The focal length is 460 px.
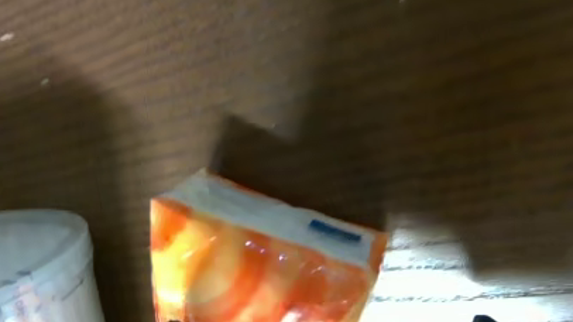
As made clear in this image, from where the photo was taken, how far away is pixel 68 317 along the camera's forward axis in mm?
115

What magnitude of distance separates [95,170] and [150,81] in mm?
35

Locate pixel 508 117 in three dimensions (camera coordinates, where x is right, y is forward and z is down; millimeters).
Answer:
(48, 96, -9)

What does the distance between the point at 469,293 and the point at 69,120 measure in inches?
4.82

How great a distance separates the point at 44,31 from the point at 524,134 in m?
0.13

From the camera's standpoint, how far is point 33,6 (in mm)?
138

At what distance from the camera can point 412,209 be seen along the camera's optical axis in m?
0.11

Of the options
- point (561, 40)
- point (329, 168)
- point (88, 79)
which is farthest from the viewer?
point (88, 79)

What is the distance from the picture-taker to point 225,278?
9.4 cm

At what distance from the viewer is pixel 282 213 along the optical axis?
4.21 inches

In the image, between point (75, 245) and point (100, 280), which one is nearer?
point (75, 245)

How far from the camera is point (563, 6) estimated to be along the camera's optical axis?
8.9 centimetres

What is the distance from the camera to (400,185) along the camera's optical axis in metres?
0.11

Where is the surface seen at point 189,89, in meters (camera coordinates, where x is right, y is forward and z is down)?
(-0.025, 0.124, -0.019)

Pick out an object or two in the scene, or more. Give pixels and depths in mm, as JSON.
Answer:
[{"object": "orange packet", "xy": [261, 287], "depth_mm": 93}]

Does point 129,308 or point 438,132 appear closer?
point 438,132

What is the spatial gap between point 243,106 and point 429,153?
0.157 feet

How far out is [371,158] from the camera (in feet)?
0.36
